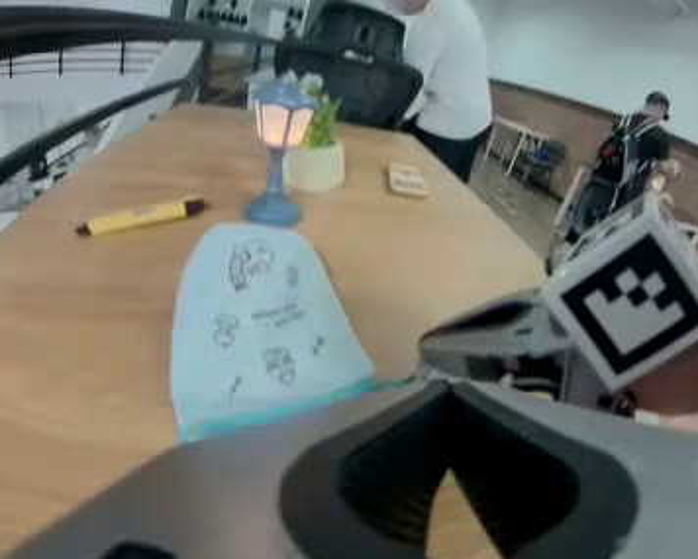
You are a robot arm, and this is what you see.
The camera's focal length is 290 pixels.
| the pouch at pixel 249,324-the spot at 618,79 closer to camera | The pouch at pixel 249,324. |
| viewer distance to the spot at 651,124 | 1.10 m. |
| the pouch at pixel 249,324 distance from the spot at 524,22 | 5.84 m. |
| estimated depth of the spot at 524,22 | 3.15 m. |
